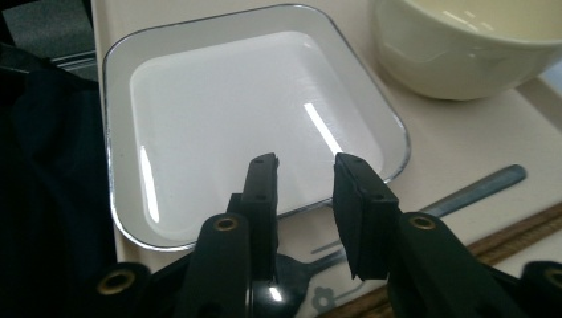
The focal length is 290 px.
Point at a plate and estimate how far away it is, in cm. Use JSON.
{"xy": [236, 86], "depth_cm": 19.1}
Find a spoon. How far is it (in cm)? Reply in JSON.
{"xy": [280, 296], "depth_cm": 13.0}
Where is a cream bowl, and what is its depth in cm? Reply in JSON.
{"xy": [463, 49], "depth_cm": 13.3}
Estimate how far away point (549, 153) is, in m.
0.170
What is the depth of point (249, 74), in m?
0.197
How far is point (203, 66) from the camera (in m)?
0.200
